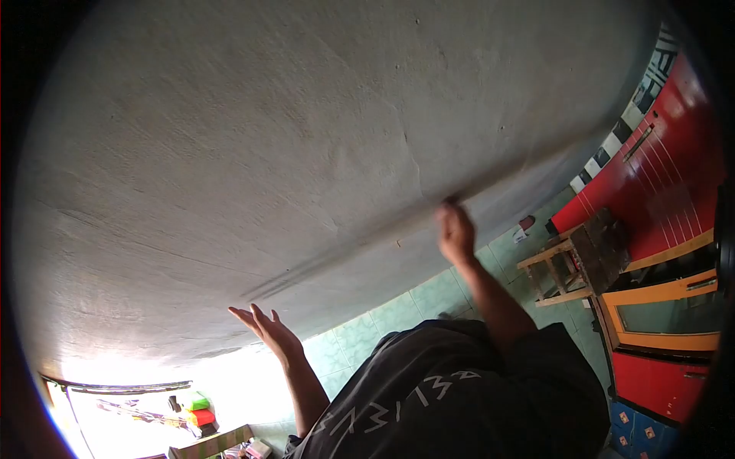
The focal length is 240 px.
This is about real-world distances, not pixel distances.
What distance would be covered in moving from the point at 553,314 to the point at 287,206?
1.543 metres

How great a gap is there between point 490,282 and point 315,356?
150.3 centimetres

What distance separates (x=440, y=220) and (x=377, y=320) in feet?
3.684

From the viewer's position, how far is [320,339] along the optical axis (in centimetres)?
153.2

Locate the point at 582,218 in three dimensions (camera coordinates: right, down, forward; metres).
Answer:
(1.032, -0.097, 0.804)

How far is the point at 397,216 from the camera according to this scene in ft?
1.415

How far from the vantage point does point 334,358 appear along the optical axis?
57.43 inches

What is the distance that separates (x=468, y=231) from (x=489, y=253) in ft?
3.396

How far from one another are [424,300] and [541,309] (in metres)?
0.766

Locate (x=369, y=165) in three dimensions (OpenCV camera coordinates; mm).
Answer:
(-4, -87, 272)

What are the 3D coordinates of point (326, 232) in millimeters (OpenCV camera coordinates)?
(-71, -9, 364)

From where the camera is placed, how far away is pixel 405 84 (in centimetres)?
18.2

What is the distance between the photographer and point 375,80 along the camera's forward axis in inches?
6.61

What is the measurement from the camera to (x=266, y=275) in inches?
15.78

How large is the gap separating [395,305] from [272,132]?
140.9 centimetres

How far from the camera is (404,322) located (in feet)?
4.579

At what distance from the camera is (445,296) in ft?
4.482

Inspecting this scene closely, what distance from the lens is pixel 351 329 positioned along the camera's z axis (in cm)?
148.4
